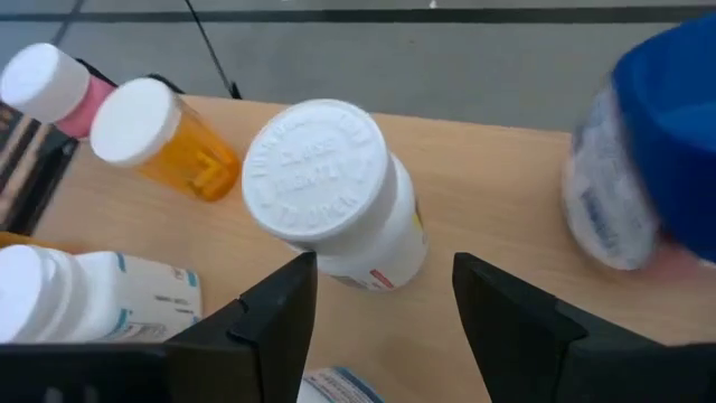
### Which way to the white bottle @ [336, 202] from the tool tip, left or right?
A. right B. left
B.

